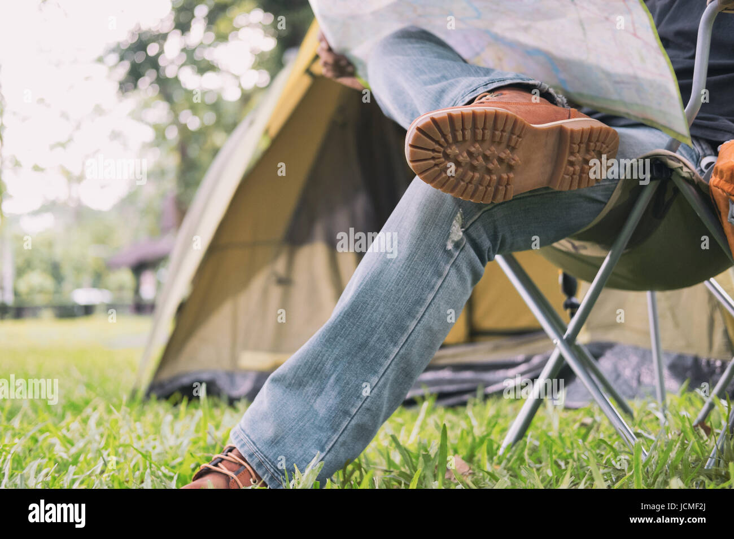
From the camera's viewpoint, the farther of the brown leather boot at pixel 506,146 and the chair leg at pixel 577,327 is the chair leg.
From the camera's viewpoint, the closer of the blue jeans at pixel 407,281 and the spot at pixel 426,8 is the blue jeans at pixel 407,281.
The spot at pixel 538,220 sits 1.32 m from the camera.
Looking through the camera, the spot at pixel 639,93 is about 1.32 m away.
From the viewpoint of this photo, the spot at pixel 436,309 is 1.24 m away.
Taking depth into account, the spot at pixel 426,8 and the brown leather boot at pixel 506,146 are 0.43 m apart.
